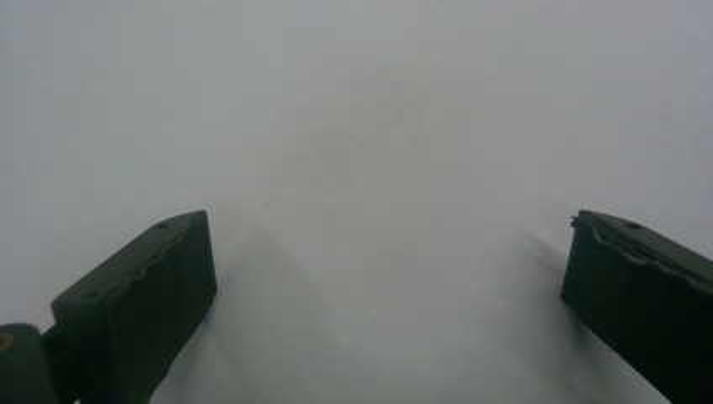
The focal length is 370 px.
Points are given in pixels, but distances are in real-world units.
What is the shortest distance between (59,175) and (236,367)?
8.2 centimetres

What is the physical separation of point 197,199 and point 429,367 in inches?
3.10

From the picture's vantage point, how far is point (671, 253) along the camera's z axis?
6.3 centimetres

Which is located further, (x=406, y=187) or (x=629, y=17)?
(x=629, y=17)

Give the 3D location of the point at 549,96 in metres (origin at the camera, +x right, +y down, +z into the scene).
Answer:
(0.066, -0.036, 0.125)

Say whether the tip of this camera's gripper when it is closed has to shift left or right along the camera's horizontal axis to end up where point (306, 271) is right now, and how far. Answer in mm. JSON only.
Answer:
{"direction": "left", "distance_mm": 22}

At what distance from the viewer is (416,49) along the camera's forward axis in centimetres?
13.5

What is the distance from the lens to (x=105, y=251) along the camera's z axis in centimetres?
9.7

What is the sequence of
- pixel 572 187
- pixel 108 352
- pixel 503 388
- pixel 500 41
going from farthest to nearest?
pixel 500 41
pixel 572 187
pixel 503 388
pixel 108 352

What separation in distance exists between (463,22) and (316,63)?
60 millimetres

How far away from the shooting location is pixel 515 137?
117 millimetres

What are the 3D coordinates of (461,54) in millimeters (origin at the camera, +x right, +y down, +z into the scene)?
(39, -54, 134)

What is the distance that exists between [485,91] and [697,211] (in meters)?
0.070

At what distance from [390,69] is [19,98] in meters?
0.130

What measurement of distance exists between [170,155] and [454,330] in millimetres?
98

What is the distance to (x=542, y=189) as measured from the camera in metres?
0.108

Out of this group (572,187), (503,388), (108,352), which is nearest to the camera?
(108,352)

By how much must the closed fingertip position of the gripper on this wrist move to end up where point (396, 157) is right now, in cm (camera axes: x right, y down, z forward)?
(0.4, -2.0, 0.1)

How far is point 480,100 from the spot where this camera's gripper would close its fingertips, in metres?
0.054

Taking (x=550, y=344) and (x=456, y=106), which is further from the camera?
(x=456, y=106)

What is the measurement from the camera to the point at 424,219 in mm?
104

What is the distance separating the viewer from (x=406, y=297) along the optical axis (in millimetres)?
94

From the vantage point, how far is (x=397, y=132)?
11.8cm

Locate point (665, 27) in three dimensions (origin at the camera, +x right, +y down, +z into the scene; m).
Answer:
(0.119, -0.067, 0.140)

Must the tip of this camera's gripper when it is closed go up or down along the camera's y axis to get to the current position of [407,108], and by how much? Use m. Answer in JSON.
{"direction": "up", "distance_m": 0.038}

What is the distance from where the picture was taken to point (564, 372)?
3.38 inches
